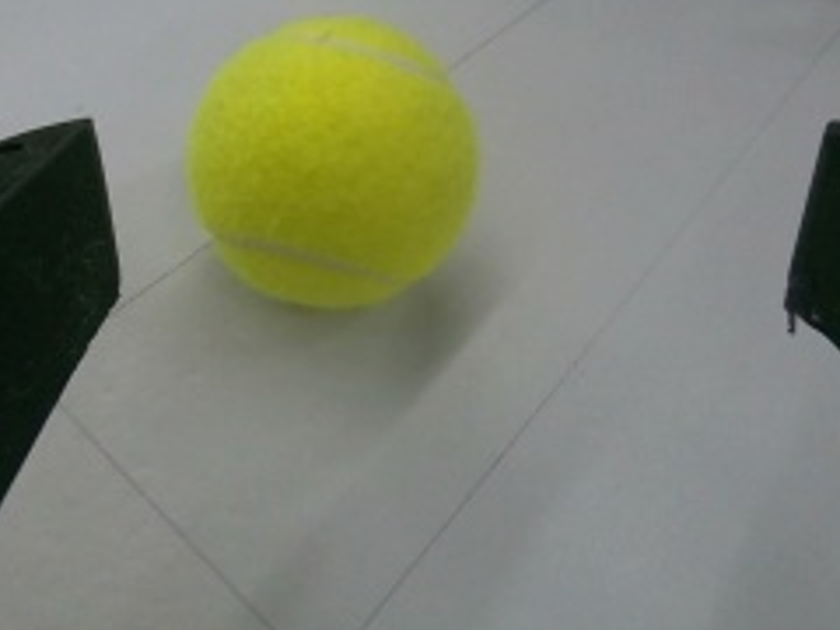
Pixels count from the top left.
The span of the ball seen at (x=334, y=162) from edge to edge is 0.06 meters.
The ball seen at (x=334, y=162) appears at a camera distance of 0.15 meters.
